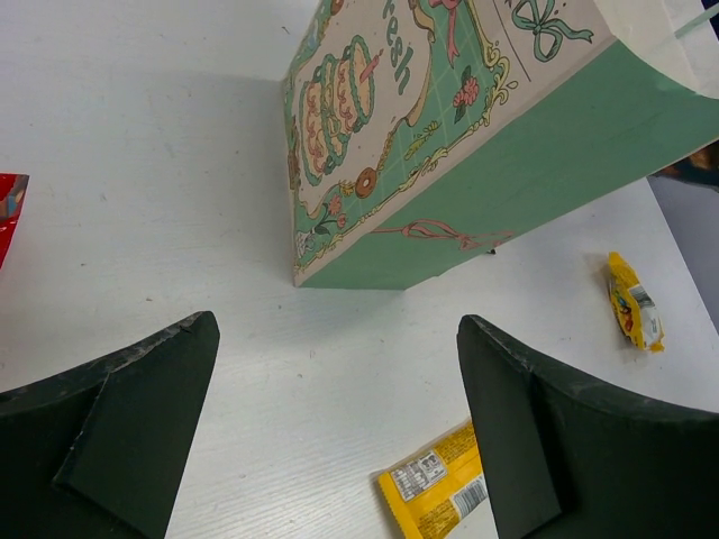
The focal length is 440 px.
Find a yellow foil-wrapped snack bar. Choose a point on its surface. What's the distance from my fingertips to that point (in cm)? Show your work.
Where the fingertips would meet: at (335, 323), depth: about 14.9 cm
Yellow foil-wrapped snack bar: at (635, 309), depth: about 52.2 cm
Ahead = object depth - fingertip depth = 52.2 - 14.9 = 37.3 cm
Right of the fingertips: about 34.5 cm
Down from the fingertips: about 2.6 cm
Distance = sqrt(ahead^2 + right^2 + down^2) = sqrt(37.3^2 + 34.5^2 + 2.6^2) = 50.9 cm
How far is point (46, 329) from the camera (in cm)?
27.2
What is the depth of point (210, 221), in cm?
34.5
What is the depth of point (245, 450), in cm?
30.3
